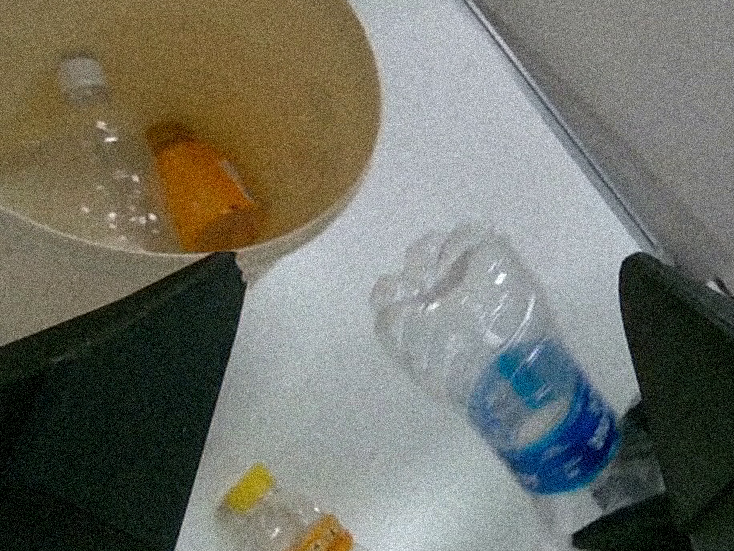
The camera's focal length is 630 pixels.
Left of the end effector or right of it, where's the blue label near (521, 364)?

Right

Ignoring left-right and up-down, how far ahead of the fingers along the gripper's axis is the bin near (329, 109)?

0.221 m

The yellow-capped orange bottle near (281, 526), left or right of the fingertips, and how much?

Left: 0.117 m

